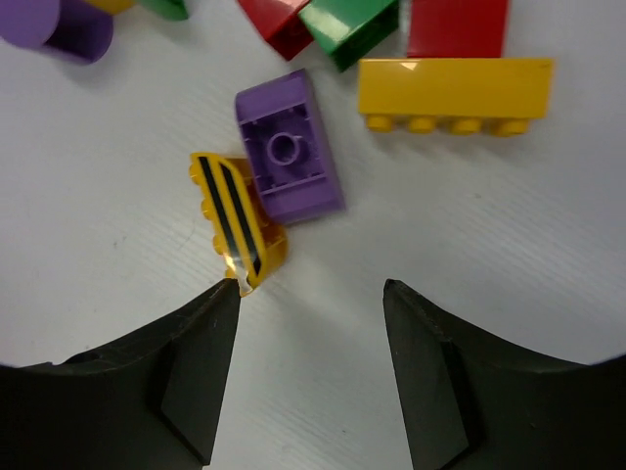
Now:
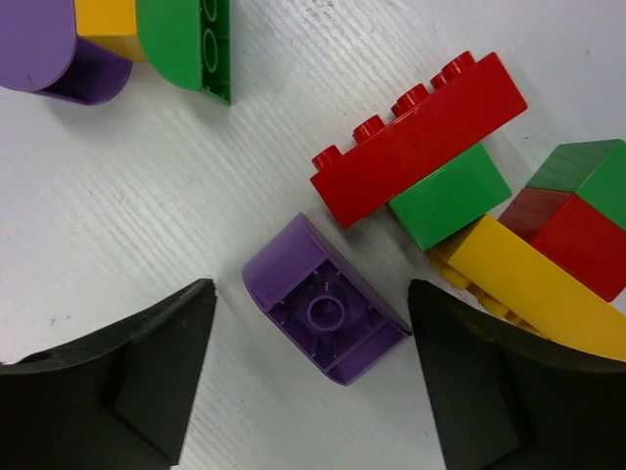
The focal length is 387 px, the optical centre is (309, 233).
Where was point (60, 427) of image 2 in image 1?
on the gripper
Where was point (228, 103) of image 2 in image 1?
[186, 15]
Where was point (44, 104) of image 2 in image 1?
[63, 78]
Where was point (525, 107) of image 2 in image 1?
out of view
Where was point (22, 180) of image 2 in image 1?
[64, 144]
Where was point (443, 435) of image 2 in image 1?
on the gripper
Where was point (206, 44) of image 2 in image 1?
out of view
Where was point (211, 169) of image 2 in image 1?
[192, 77]
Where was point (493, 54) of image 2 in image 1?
out of view
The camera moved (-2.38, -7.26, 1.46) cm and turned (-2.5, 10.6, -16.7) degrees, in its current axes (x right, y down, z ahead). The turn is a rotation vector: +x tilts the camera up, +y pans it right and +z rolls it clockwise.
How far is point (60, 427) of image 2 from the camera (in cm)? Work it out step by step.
In image 1: it moves with the camera, so can't triangulate
Depth by eye: about 6.0 cm
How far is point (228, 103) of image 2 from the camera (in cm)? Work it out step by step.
In image 1: (186, 15)
Lens distortion: small
With the camera's turn undone = (186, 15) rotated by (2.5, -10.6, 16.7) degrees = (177, -63)
Disparity in y = -63 - 103 = -166 px
Pixels from centre = -63 - 233 = -296 px
Depth = (focal length * move down - pixels from centre * move ahead) / disparity = (387 * (-7.26) - (-296) * 1.46) / (-166) = (-2809.62 - (-432.16)) / (-166) = -2377.46 / (-166) = 14.3 cm
